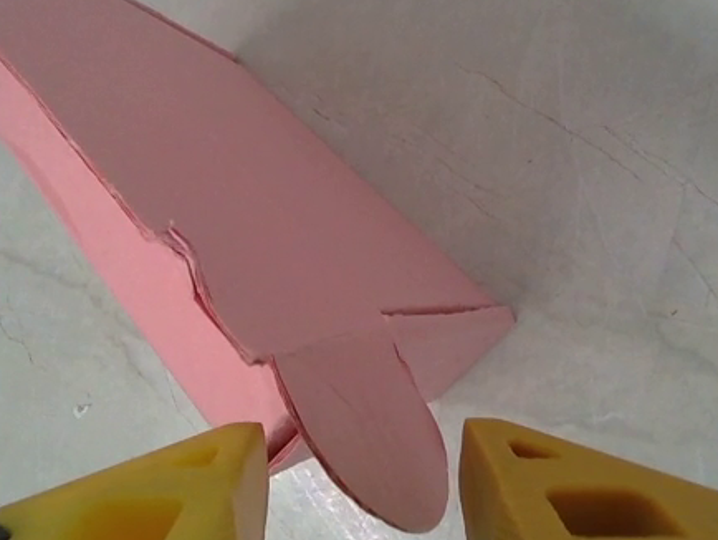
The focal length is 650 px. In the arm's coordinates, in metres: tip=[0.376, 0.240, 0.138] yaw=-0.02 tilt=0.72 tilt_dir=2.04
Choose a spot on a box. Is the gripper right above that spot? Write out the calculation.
Box: at (194, 194)
Where the gripper would land: (361, 457)
Error right in the picture ≈ -0.030 m
Error up in the picture ≈ 0.040 m
Picture right, in the arm's axes = (cos(yaw), sin(yaw)) = (cos(-0.02), sin(-0.02)) = (1.000, -0.020)
Picture up, in the arm's axes = (-sin(yaw), cos(yaw)) = (0.020, 1.000)
Move = error right × picture right + error up × picture up = -0.030 × (1.000, -0.020) + 0.040 × (0.020, 1.000) = (-0.029, 0.041) m
New position = tip + move = (0.376, 0.240) + (-0.029, 0.041) = (0.347, 0.281) m
Distance to move = √((-0.029)² + 0.041²) = 0.050 m
Lined up (within 0.02 m)? 0.050 ≥ 0.02, so no
